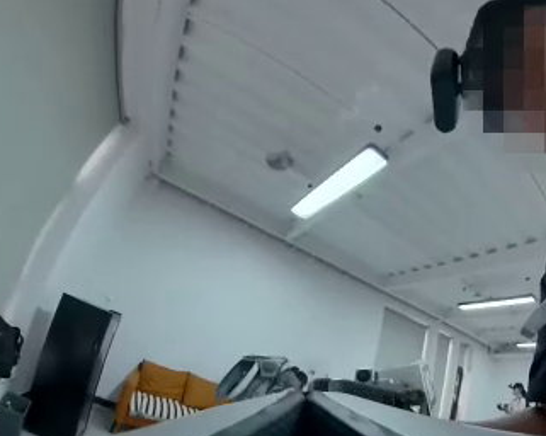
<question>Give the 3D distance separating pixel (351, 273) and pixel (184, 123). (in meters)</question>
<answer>2.889 m</answer>
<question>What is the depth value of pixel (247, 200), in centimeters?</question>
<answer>333.3 cm</answer>
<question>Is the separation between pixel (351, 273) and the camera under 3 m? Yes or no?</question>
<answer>no</answer>
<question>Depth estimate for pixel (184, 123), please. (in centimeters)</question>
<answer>254.3 cm</answer>
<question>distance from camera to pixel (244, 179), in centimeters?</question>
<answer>301.2 cm</answer>
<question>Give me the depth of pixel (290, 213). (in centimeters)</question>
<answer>327.0 cm</answer>
